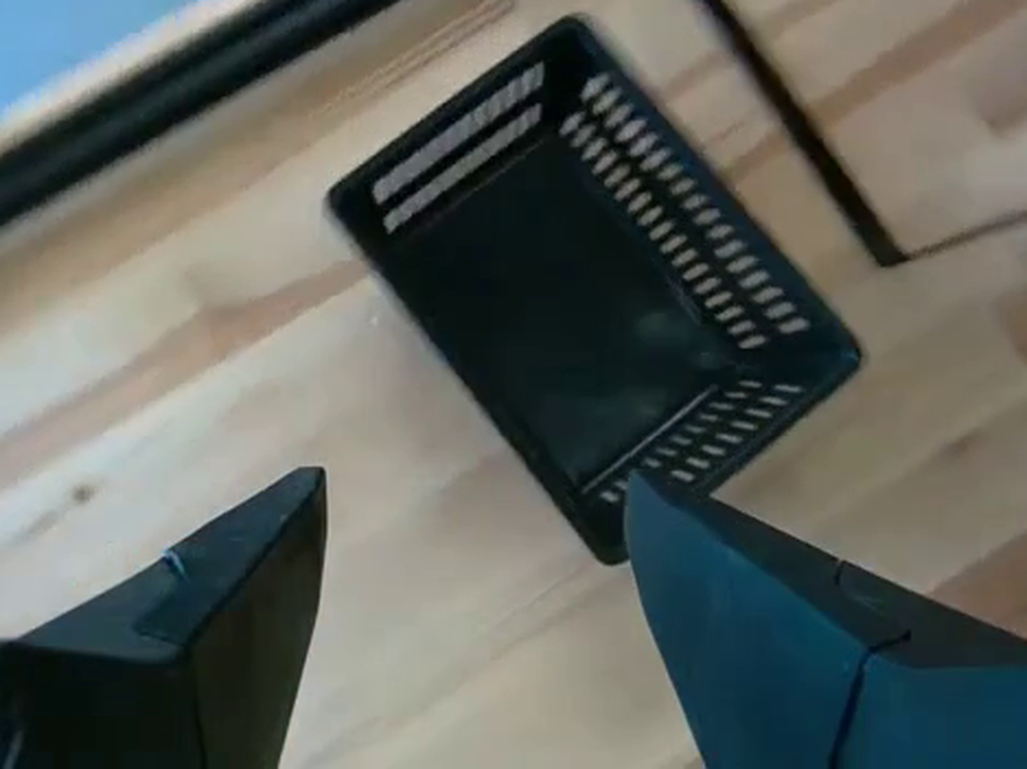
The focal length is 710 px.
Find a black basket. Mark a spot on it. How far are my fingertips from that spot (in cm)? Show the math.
Where the fingertips would meet: at (491, 505), depth ≈ 11.0 cm
Black basket: at (642, 340), depth ≈ 28.9 cm
Ahead = object depth - fingertip depth = 28.9 - 11.0 = 17.9 cm
Right of the fingertips ≈ 7.9 cm
Down from the fingertips ≈ -3.6 cm
Total distance = √(ahead² + right² + down²) = √(17.9² + 7.9² + (-3.6)²) = 19.9 cm
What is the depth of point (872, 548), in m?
0.28
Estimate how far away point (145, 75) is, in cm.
28.7
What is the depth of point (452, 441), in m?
0.29
